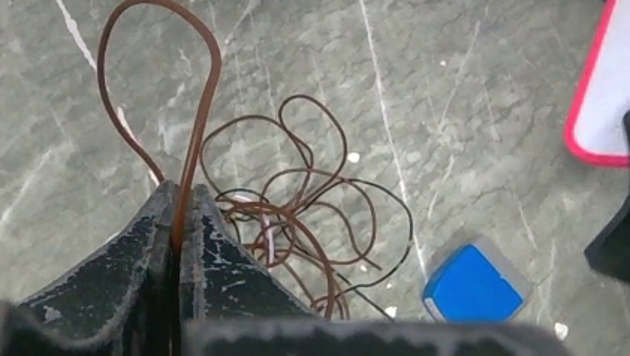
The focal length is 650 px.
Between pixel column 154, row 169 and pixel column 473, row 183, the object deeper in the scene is pixel column 473, row 183.
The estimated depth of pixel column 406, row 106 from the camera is 43.6 cm.
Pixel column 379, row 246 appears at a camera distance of 40.5 cm.
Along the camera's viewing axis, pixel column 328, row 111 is 41.8 cm out.
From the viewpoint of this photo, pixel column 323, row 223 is 39.8 cm away.
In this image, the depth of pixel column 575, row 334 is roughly 42.5 cm.
